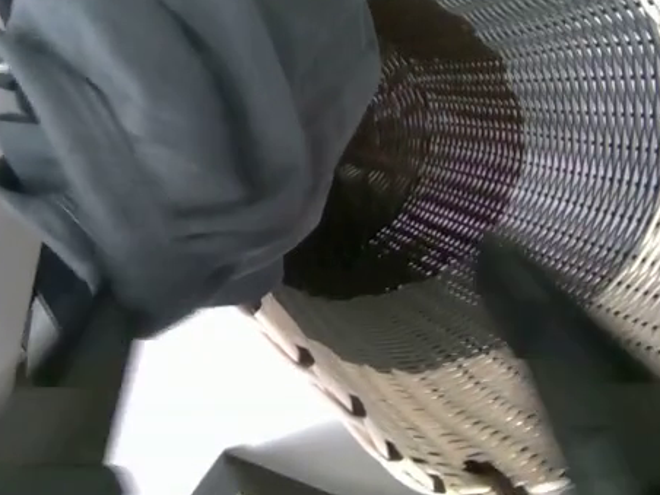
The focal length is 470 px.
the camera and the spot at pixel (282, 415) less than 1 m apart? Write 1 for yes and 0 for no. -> 1
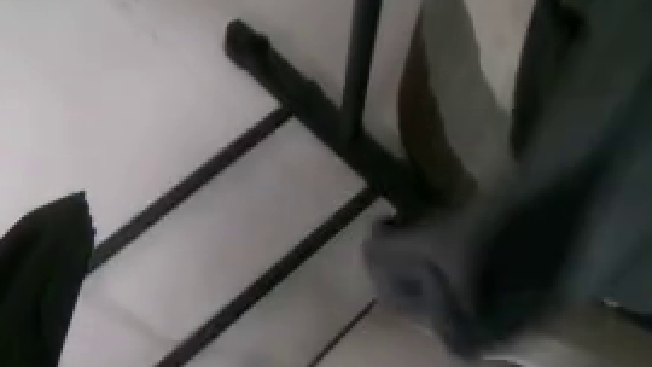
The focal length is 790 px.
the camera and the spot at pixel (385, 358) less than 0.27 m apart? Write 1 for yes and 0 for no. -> 0
